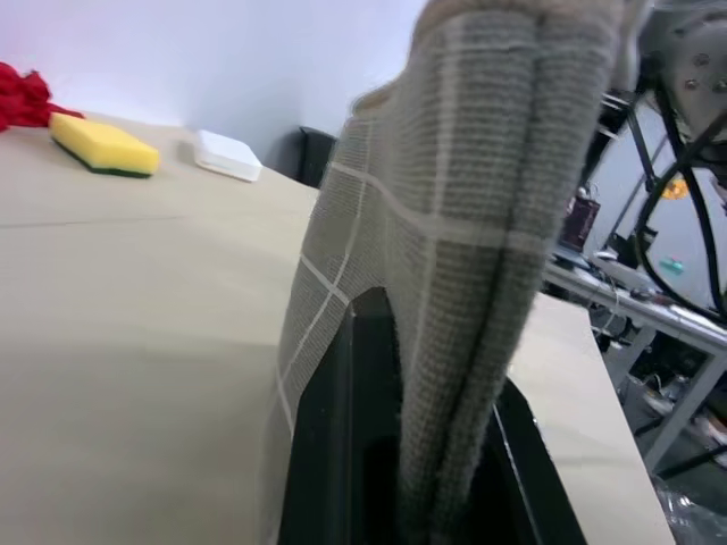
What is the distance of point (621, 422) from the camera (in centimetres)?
36.3

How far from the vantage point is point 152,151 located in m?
0.455

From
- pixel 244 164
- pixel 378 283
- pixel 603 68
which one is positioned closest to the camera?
pixel 603 68

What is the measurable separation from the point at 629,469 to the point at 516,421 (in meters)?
0.306

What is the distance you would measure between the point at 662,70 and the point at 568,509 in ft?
0.882

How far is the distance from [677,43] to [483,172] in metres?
0.249

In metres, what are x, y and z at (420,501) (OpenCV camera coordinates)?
(0.008, 0.030, 0.059)

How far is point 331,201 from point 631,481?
0.287 metres

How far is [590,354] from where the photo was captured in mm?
475

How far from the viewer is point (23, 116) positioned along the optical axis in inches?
19.54

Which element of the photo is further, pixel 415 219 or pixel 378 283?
pixel 378 283

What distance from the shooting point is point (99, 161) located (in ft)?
1.352

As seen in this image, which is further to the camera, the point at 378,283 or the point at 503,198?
the point at 378,283

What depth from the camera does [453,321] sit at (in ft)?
0.193

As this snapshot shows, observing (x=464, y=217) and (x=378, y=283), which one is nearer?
(x=464, y=217)

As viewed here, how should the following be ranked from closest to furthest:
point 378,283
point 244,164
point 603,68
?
1. point 603,68
2. point 378,283
3. point 244,164

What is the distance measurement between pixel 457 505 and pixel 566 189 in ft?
0.145

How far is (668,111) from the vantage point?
253mm

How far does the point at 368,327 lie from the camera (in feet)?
0.233

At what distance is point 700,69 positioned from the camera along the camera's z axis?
0.741ft

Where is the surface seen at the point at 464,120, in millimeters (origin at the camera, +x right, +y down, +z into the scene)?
(13, -20, 58)

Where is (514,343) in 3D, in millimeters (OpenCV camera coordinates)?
(20, 9, 60)

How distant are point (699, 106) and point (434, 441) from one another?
267mm
